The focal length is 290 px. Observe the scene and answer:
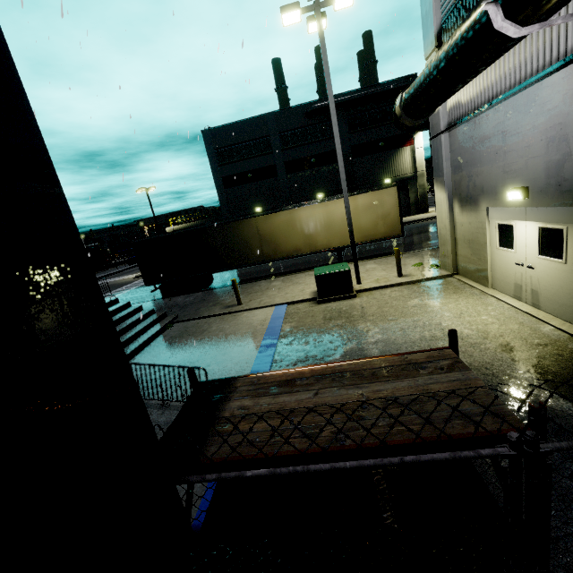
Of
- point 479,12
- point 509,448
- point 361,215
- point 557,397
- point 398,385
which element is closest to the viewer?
point 509,448

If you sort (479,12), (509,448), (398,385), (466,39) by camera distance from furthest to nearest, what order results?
(466,39)
(479,12)
(398,385)
(509,448)

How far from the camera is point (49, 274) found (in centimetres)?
183

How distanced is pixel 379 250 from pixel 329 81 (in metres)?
11.7

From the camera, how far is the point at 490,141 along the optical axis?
299 inches

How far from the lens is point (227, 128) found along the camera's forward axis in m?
34.2

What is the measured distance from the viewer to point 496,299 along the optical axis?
323 inches

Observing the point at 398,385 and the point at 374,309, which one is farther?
the point at 374,309

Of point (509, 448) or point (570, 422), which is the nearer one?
point (509, 448)

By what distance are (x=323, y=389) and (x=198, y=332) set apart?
903 cm

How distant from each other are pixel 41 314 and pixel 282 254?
48.2 ft

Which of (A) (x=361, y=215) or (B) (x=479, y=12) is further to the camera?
(A) (x=361, y=215)

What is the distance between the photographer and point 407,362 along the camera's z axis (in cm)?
251

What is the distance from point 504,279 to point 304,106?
32364 millimetres

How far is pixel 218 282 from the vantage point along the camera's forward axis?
20469 millimetres

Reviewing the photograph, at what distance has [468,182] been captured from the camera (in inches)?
353

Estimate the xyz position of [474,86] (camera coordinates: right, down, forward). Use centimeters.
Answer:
(514, -549, 786)

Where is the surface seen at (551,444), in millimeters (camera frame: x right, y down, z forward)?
(1355, 810, 1468)

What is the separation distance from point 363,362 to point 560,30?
7.21 metres

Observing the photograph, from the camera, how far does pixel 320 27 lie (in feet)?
31.7

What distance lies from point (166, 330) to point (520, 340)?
37.2 ft

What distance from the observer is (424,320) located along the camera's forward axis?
7.89 meters

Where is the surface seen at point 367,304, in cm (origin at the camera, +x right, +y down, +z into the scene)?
(280, 63, 989)
